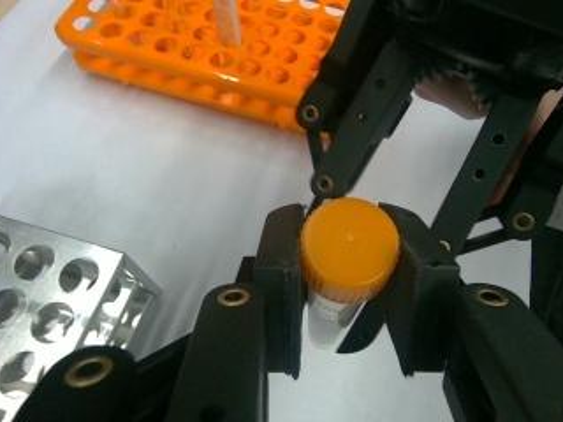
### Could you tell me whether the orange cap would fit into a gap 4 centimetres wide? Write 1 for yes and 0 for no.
1

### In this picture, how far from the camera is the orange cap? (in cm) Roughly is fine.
7 centimetres

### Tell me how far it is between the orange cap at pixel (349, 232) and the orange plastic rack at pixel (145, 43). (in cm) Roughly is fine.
28 centimetres

